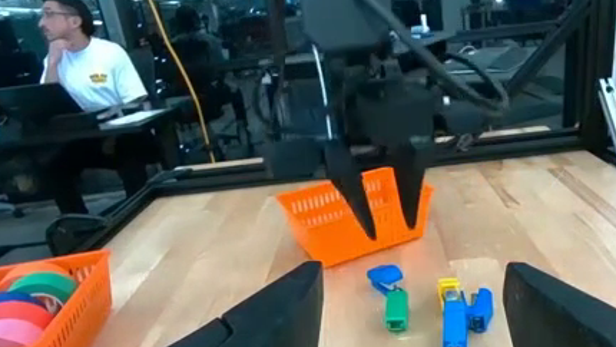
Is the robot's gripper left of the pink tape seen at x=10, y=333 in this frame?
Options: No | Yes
No
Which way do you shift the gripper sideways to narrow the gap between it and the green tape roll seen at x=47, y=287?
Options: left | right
left
